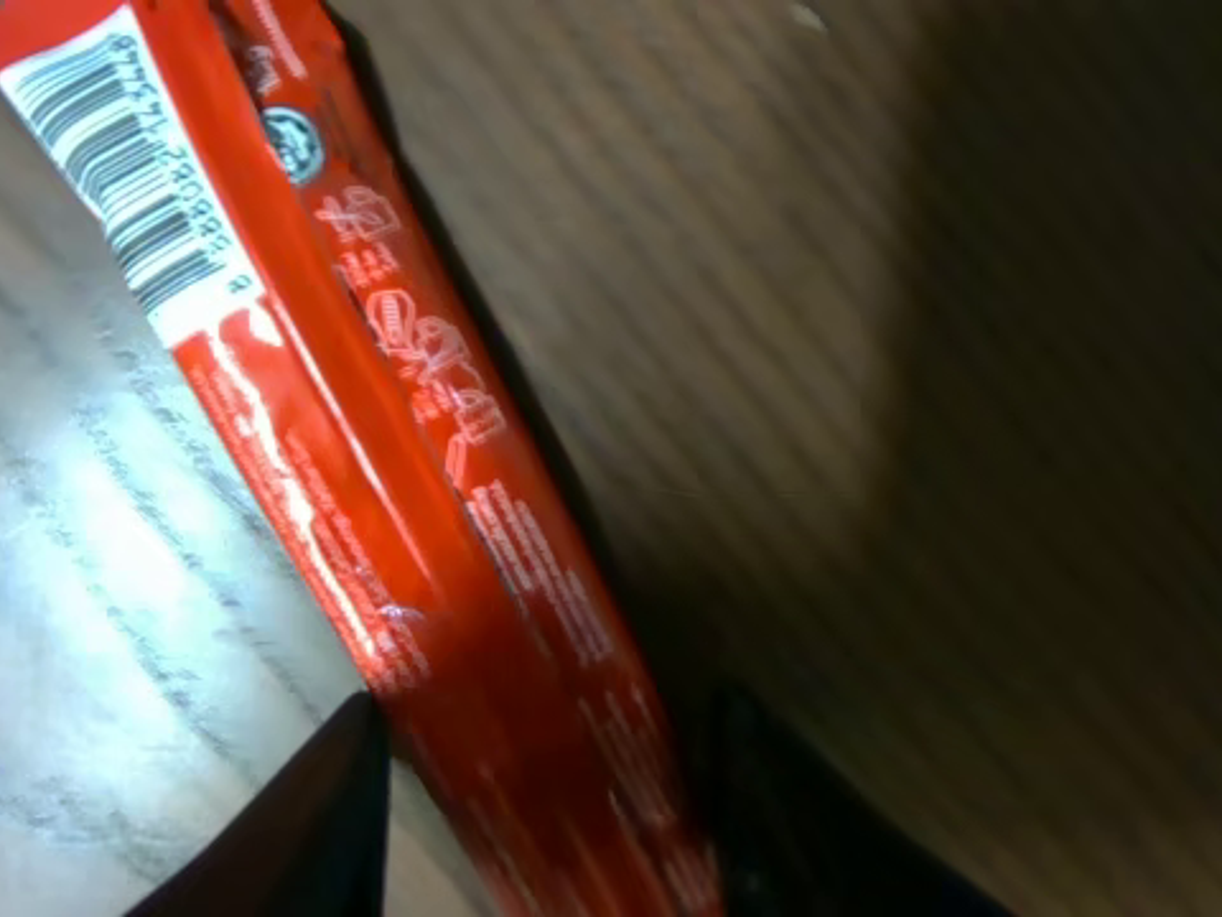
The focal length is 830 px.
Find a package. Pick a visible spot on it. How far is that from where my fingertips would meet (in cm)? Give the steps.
Where the fingertips would meet: pixel (525, 758), depth ≈ 9.5 cm
Package: pixel (187, 100), depth ≈ 7.9 cm
Forward = object depth - fingertip depth = 7.9 - 9.5 = -1.6 cm
Right of the fingertips ≈ -3.3 cm
Down from the fingertips ≈ -6.9 cm
Distance = sqrt(forward^2 + right^2 + down^2) = sqrt((-1.6)^2 + (-3.3)^2 + (-6.9)^2) = 7.8 cm
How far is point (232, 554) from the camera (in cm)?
9.8
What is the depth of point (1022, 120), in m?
0.089
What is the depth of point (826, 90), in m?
0.089
